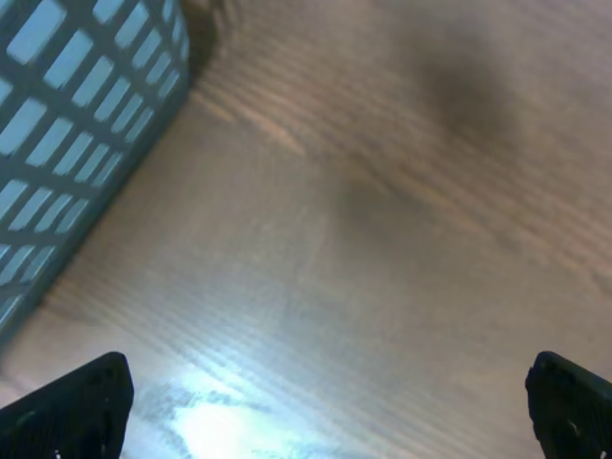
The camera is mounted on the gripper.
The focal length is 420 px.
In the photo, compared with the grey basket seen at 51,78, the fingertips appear lower.
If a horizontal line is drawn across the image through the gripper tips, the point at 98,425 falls below it.
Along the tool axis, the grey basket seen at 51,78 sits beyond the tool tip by 11.7 centimetres.
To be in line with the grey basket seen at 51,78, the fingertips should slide 11.8 centimetres left.
